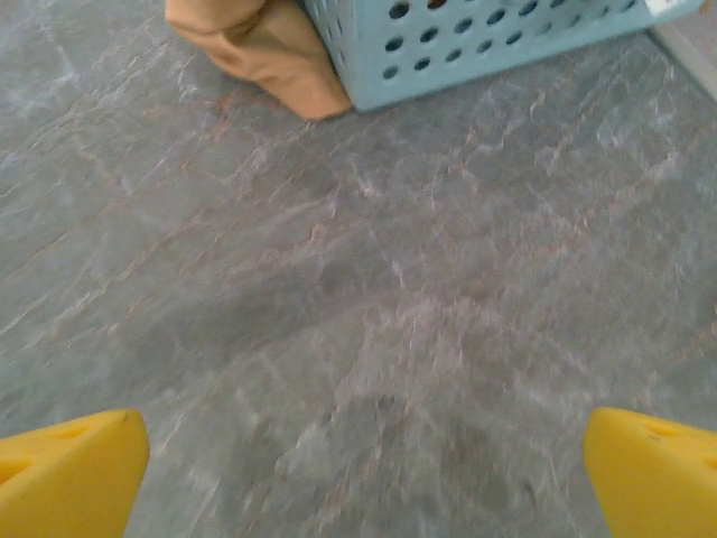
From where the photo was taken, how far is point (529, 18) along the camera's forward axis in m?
0.18

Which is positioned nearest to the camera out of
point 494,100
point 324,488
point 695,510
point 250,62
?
point 695,510

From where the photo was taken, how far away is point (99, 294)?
0.579 feet

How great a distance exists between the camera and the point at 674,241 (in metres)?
0.18

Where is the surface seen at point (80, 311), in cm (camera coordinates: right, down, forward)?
(-11.4, 1.8, 17.4)

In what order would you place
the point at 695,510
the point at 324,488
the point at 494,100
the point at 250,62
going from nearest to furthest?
the point at 695,510 → the point at 324,488 → the point at 250,62 → the point at 494,100

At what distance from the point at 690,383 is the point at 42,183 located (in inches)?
11.09

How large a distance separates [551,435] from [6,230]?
9.32 inches

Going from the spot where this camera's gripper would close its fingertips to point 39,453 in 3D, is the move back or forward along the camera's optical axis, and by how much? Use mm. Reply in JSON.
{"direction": "back", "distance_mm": 22}

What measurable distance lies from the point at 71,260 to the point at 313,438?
0.12 meters

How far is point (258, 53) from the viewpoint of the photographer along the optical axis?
0.19 m

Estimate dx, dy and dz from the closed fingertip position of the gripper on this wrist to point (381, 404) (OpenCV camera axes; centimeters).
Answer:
(0.6, 1.6, 6.9)

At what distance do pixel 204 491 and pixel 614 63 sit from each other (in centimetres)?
26.4

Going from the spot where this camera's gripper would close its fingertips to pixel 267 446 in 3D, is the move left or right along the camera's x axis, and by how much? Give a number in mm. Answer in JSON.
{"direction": "left", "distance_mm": 35}

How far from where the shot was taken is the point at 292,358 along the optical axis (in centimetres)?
16.8

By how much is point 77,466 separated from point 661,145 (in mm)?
243

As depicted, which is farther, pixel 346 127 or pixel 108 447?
pixel 346 127

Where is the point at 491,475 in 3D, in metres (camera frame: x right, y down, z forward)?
(0.045, 0.074, 0.154)

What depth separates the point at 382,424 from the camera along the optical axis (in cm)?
16.0

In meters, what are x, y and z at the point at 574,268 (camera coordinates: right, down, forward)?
(0.087, 0.001, 0.180)

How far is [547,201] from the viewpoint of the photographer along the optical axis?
191 millimetres

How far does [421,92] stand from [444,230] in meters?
0.07

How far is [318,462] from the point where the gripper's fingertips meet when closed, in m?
0.07

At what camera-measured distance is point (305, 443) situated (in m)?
0.16

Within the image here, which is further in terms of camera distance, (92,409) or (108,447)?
(92,409)

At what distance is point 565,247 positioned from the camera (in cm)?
18.3

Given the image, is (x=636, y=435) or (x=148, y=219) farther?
(x=148, y=219)
